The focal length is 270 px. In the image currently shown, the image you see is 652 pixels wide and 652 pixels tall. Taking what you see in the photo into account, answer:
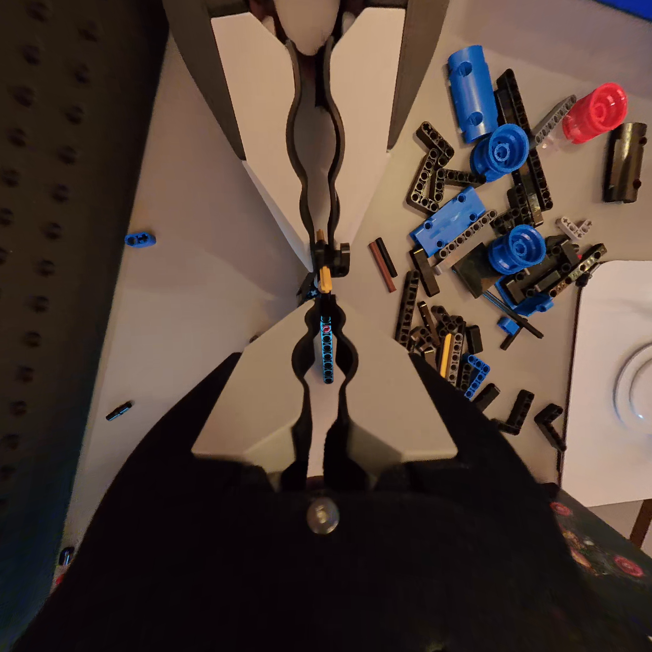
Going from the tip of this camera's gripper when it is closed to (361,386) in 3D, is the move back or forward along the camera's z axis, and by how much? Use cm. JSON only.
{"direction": "back", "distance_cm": 7.2}

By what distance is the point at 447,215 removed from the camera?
0.660ft

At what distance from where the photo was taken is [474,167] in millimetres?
204

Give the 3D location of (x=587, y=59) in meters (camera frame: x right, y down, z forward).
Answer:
(0.199, -0.203, 0.208)

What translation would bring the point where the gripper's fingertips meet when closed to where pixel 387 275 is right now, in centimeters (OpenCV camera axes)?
(4.5, -2.3, 5.1)

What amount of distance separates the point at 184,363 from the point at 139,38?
194 mm

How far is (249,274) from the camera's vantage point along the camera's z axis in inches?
7.65

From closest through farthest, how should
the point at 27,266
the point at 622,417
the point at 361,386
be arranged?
1. the point at 361,386
2. the point at 27,266
3. the point at 622,417

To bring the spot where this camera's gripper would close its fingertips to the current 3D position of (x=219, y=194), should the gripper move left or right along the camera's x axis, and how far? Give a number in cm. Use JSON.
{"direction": "left", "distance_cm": 7.2}

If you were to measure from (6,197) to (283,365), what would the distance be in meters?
0.19

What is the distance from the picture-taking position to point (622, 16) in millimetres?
208

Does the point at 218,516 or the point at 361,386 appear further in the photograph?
the point at 361,386

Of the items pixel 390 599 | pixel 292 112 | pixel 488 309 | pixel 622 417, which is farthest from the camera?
pixel 622 417

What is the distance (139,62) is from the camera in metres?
0.16

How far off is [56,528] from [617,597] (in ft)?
1.15

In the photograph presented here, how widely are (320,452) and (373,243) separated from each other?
167 mm

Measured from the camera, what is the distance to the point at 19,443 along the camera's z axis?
0.17 meters

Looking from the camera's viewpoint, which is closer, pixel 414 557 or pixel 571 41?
pixel 414 557

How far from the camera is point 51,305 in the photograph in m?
0.16

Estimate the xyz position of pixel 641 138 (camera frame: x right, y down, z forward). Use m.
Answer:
(0.246, -0.146, 0.213)

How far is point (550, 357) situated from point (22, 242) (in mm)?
383

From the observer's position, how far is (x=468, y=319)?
0.22 metres

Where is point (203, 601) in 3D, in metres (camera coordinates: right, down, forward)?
(-0.018, 0.040, 0.040)

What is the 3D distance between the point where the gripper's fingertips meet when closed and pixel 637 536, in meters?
0.41

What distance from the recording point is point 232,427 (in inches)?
2.72

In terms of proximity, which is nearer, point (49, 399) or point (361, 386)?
point (361, 386)

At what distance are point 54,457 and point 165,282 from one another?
13.3cm
